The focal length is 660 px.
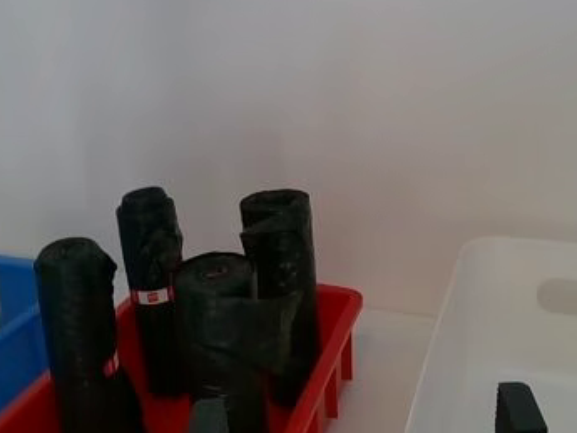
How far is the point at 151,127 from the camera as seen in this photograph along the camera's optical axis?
63.5 centimetres

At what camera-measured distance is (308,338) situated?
46.6 centimetres

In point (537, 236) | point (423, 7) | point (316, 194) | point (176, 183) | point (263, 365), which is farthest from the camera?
point (176, 183)

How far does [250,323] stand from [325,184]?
0.269 metres

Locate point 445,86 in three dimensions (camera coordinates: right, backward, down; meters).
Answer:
(0.128, -0.523, -0.106)

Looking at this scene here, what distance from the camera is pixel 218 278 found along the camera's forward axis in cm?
34.9

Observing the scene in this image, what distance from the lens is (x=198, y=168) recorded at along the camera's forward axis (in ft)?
2.083

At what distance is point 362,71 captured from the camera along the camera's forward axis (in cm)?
54.3

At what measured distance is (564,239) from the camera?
0.537m

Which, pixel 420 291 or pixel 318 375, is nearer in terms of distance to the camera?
pixel 318 375

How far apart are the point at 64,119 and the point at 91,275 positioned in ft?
1.106

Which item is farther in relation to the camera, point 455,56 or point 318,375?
point 455,56

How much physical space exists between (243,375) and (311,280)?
0.115m

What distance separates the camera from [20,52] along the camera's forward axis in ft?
2.145

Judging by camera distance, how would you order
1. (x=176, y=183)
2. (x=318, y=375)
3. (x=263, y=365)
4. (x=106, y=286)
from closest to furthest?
(x=263, y=365), (x=106, y=286), (x=318, y=375), (x=176, y=183)

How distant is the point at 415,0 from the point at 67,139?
1.219 ft

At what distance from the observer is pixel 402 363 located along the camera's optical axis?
54.1 cm

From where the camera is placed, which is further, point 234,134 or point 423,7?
point 234,134

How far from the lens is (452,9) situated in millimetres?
499

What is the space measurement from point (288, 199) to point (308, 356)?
11.4 centimetres

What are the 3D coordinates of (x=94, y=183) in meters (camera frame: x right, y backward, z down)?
(-0.194, -0.684, -0.034)

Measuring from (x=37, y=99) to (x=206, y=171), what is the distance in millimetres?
187

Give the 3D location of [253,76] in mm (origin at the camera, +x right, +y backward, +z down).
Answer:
(-30, -579, -123)
